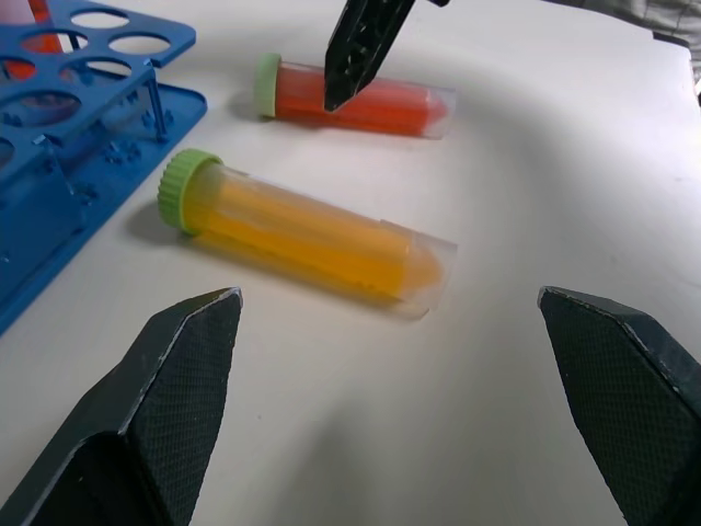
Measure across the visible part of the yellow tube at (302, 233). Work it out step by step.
True span ≈ 12.1 cm
Edge pixels: (161, 182), (443, 285)
Apparent span = sqrt((443 - 161)^2 + (285 - 182)^2) = 300 px
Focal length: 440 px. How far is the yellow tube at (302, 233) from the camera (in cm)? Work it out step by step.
Depth = focal length * true span / apparent span = 440 * 12.1 / 300 = 17.7 cm
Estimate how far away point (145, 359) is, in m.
0.07
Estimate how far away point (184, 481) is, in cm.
6.7
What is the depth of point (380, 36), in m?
0.20
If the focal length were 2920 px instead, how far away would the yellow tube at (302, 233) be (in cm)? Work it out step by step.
Depth = focal length * true span / apparent span = 2920 * 12.1 / 300 = 117.8 cm
